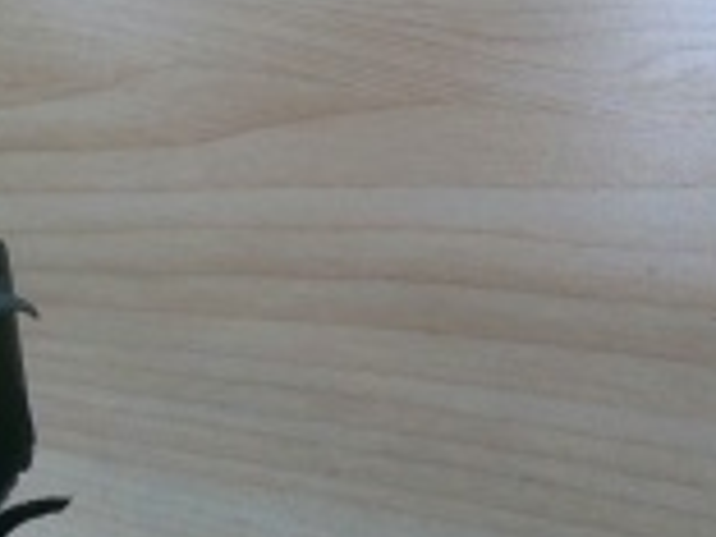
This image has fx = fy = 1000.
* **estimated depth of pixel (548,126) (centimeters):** 17.9
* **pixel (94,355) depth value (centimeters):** 15.2
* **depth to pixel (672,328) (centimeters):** 14.7
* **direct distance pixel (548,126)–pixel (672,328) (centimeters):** 4.9
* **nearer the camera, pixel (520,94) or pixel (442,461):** pixel (442,461)
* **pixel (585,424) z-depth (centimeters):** 13.8
